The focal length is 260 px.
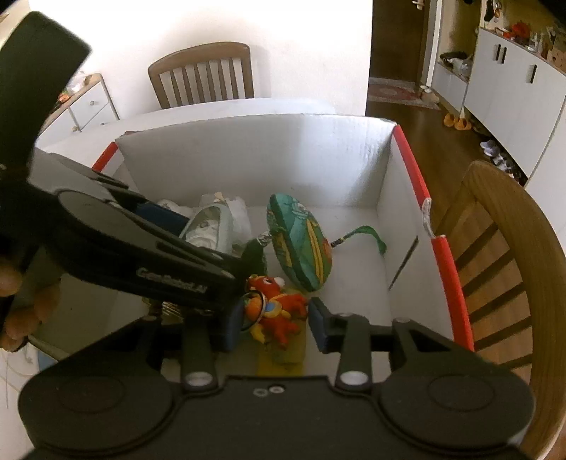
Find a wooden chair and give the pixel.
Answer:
(543,283)

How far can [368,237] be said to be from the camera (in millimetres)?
255

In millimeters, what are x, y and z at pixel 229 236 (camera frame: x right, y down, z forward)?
(-38, -5, 203)

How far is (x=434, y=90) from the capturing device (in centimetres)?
203.3

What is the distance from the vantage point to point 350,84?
1.03 meters

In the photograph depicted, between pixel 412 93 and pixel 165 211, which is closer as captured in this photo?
pixel 165 211

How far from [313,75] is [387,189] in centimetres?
105.3

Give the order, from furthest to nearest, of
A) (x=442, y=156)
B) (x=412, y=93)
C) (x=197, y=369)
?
(x=412, y=93) > (x=442, y=156) > (x=197, y=369)

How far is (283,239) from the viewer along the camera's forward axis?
193mm

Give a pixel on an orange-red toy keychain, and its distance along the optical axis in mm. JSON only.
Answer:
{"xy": [275, 308], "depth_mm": 138}

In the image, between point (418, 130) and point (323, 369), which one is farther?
point (418, 130)

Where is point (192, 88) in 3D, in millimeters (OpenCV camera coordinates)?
(-386, -698, 1007)

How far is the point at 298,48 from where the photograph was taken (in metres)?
0.91

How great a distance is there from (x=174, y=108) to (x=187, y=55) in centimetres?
62.3

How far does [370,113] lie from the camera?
1895 millimetres

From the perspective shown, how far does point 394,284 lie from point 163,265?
179 millimetres

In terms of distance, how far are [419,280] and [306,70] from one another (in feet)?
3.81

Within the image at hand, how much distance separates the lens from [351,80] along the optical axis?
102.2 centimetres

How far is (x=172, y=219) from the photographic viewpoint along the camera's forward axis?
20.0cm
